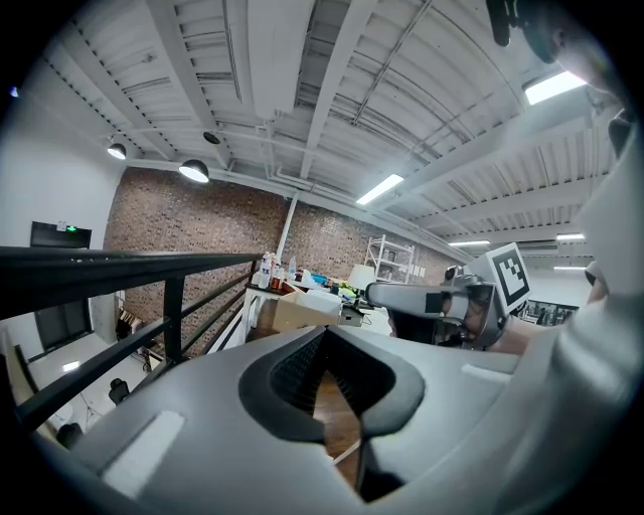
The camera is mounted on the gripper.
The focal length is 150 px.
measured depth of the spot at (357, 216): 387 cm
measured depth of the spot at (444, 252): 473 cm
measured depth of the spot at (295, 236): 347 cm
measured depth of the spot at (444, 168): 169 cm
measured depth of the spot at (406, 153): 196 cm
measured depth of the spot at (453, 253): 479 cm
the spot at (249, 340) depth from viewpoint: 150 cm
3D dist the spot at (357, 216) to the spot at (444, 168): 236 cm
